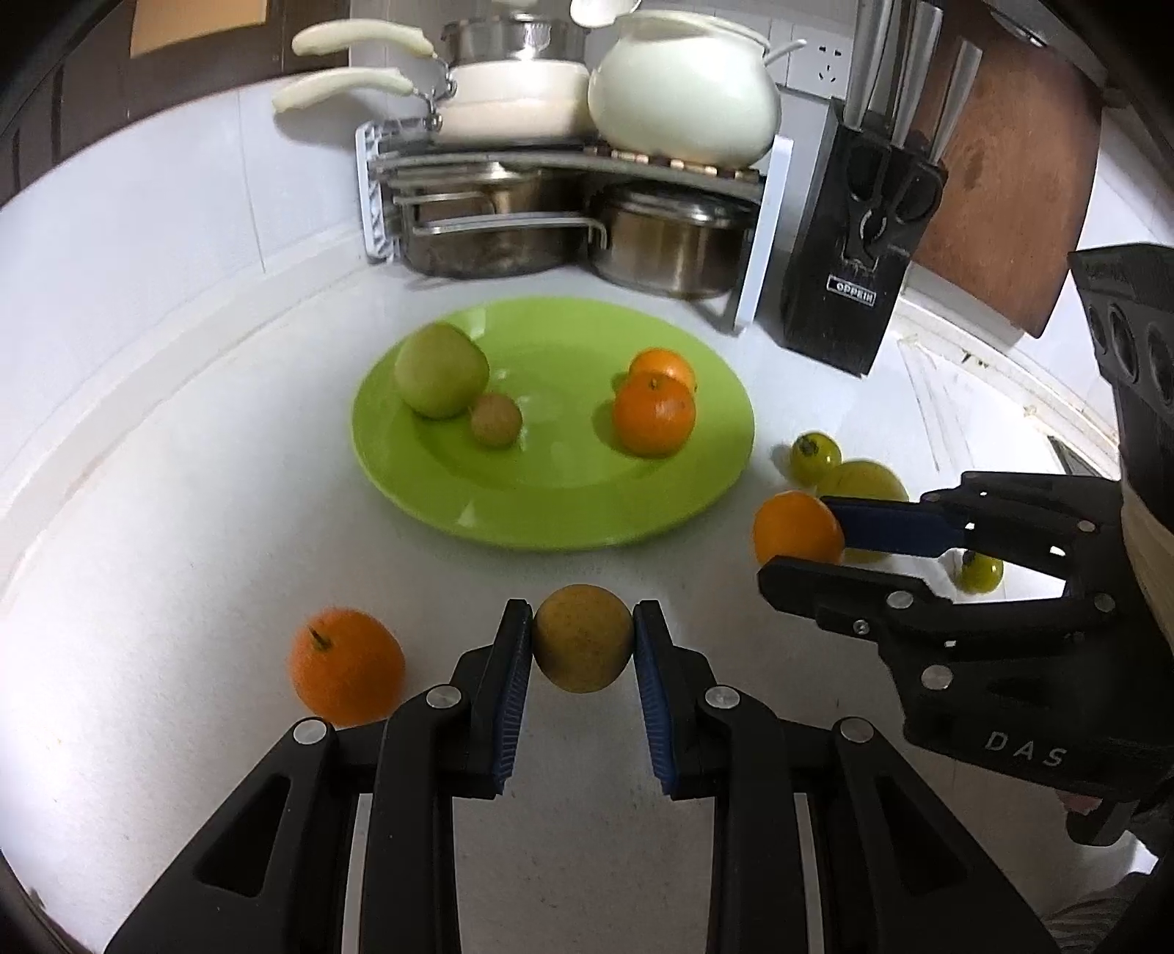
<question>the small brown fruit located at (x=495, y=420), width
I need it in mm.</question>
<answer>I'd estimate 25 mm.</answer>
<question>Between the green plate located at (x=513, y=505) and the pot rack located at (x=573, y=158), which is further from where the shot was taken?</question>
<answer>I'd go with the pot rack.</answer>
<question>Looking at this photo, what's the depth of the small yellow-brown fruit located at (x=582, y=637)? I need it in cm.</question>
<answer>10.6 cm, roughly.</answer>
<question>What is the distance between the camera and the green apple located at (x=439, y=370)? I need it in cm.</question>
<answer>It's about 20.8 cm away.</answer>
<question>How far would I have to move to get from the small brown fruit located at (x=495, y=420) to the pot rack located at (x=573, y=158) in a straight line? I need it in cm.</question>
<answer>~23.4 cm</answer>
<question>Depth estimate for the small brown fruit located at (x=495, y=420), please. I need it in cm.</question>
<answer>The small brown fruit located at (x=495, y=420) sits about 20.7 cm away.</answer>
